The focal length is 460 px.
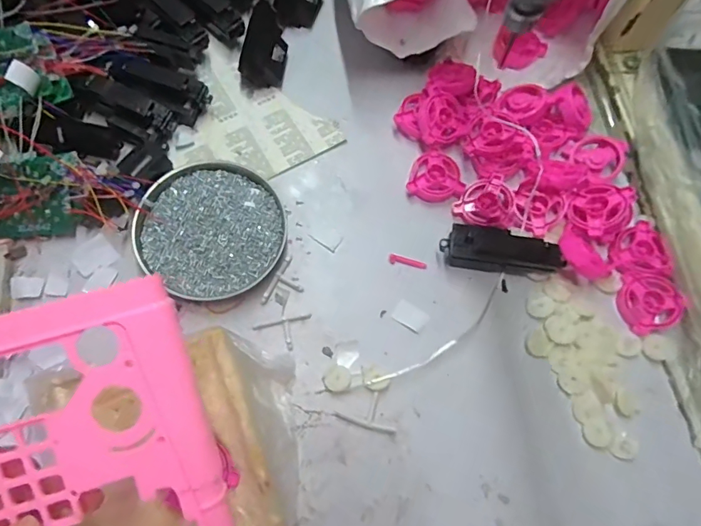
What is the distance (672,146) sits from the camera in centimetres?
48.7

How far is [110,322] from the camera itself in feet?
0.745

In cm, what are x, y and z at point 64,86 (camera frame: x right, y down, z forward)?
(-27.8, -17.2, 43.0)

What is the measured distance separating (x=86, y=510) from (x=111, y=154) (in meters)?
0.331

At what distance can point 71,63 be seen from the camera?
1.405ft

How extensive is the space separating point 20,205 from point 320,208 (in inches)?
10.93

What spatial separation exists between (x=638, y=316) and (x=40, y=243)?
1.796 feet

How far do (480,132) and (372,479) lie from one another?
1.106 feet

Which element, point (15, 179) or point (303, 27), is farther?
point (303, 27)

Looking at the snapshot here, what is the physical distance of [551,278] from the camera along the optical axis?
1.438 ft

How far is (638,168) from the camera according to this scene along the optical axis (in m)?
0.478

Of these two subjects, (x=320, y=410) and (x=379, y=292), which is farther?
(x=379, y=292)

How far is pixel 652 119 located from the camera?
0.494 meters

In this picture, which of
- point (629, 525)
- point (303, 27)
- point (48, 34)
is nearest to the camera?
point (629, 525)

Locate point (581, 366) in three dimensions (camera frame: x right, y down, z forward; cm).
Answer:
(19.7, 8.9, 41.0)

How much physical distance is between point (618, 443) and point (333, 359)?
0.242 meters

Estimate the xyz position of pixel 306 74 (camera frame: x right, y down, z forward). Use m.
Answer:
(-0.050, -0.207, 0.509)

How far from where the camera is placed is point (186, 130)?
468 millimetres

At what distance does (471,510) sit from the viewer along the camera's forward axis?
366 mm

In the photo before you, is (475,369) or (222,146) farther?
(222,146)

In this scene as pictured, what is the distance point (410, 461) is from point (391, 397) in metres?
0.052

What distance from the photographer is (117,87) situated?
45.8cm

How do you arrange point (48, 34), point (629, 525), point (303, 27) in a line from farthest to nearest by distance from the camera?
point (303, 27) > point (48, 34) > point (629, 525)
